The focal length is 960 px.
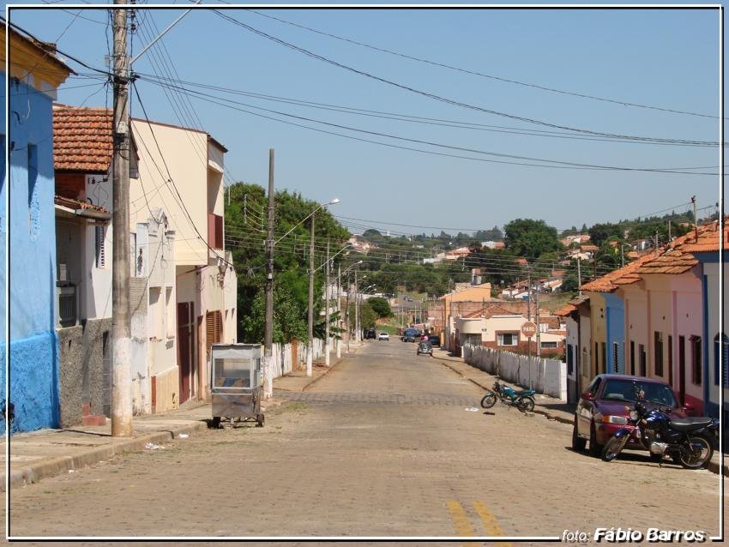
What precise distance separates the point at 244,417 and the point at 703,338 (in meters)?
12.0

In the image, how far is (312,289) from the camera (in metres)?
58.1

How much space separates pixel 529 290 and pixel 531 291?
5537 millimetres

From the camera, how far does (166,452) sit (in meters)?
17.7

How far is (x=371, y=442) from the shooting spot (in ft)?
64.8

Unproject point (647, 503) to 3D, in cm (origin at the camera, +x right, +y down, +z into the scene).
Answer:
(315, 256, 1068)

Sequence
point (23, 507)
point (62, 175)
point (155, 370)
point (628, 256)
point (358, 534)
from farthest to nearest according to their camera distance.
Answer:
point (628, 256)
point (155, 370)
point (62, 175)
point (23, 507)
point (358, 534)

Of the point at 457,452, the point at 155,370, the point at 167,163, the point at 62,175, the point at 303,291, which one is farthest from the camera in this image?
the point at 303,291

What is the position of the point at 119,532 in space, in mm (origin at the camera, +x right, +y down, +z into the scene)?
(-2061, 2183, 8070)

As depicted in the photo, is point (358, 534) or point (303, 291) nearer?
point (358, 534)

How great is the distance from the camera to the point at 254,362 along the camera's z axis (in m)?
25.7

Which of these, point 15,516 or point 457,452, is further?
point 457,452

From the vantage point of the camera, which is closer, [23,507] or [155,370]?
[23,507]

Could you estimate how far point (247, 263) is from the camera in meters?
56.9

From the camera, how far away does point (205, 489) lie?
1126 cm

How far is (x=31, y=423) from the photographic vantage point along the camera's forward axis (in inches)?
709

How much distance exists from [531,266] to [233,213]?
23.0 metres

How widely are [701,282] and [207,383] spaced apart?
2184 centimetres

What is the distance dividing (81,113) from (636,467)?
15.9 meters

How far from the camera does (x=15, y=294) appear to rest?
1678cm

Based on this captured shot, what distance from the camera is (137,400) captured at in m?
26.8

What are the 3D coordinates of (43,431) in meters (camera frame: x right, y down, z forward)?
(-6.21, 3.06, 18.53)

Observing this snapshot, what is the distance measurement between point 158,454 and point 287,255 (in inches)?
1699
